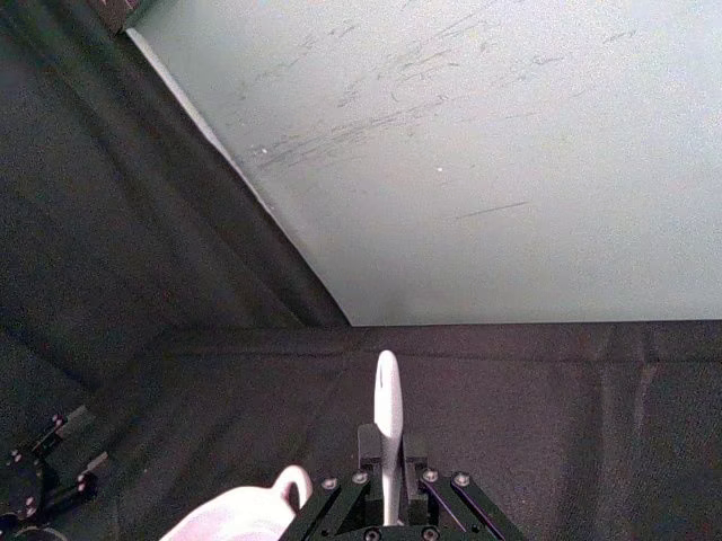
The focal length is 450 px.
[request] Camera-to-spot at pixel 64,318 range in inches?
[reply] 31.6 inches.
[request] quick q: the spot at pixel 317,309 under 90 inches from the cam?
[reply] Yes.
[request] Estimate how far from the lens the spot at pixel 591,162 is. Use inches.
[reply] 22.4 inches.
[request] Is the distance from the camera to the spot at pixel 643,369 smaller than the distance from the camera to the spot at pixel 111,344?
[reply] Yes.
[request] Please identify which of the spot at pixel 514,187 and the spot at pixel 251,285 is nearest the camera.
[reply] The spot at pixel 514,187.
[request] what's the real distance the spot at pixel 591,162 to the spot at pixel 64,318
Use inches.
[reply] 35.3 inches.
